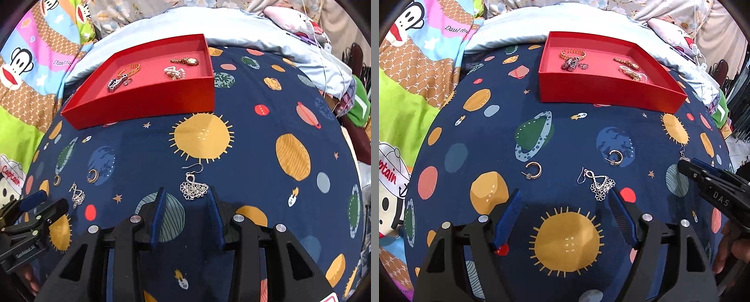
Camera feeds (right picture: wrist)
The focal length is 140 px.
<question>Camera distance of the cloth located at [564, 139] (centimetres)?</question>
<answer>16.4 cm.</answer>
<question>depth of the red tray located at [611, 93]
I need it in centimetres.</question>
<answer>17.5 cm.</answer>
<question>What is the distance between the camera and the point at [621, 235] (centimetres)?</question>
<answer>11.6 cm.</answer>
<question>Judging from the image, how far is the cloth located at [564, 139] from the red tray located at [611, 93] (centimetres)?</question>
<answer>9.1 cm.</answer>
<question>ok so the point at [518, 239] and the point at [473, 169], which one is further away from the camera in this shot</question>
<answer>The point at [473, 169].</answer>
<question>What depth does the camera see the point at [596, 122] at (centimetres)?</question>
<answer>17.9 cm.</answer>
